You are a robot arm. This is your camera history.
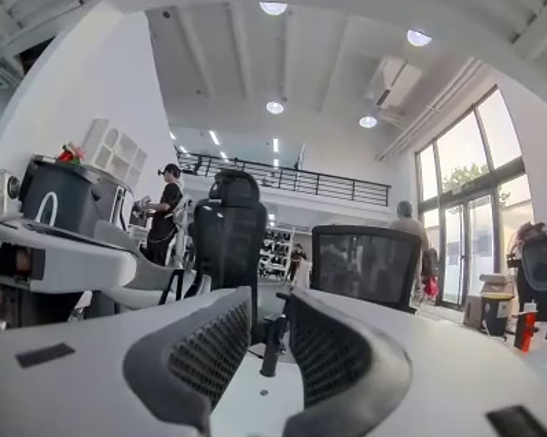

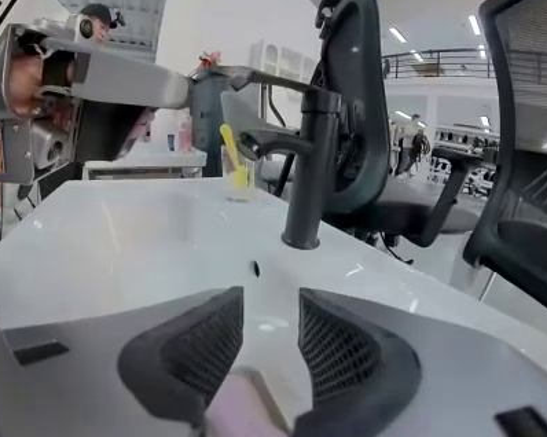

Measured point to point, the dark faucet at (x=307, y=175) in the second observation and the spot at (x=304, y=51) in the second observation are 3.4 m apart.
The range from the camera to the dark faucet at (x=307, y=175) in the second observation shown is 0.2 m.
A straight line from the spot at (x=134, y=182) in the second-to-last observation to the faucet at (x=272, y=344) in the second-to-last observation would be 3.1 m long.
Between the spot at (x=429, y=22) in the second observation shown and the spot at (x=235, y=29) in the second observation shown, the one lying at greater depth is the spot at (x=429, y=22) in the second observation shown.
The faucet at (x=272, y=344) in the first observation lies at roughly 0.5 m from the camera.
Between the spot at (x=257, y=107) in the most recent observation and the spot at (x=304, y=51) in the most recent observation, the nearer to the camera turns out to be the spot at (x=257, y=107) in the most recent observation.
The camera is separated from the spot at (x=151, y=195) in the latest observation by 0.4 m.
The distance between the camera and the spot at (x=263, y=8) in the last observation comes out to 1.9 m.
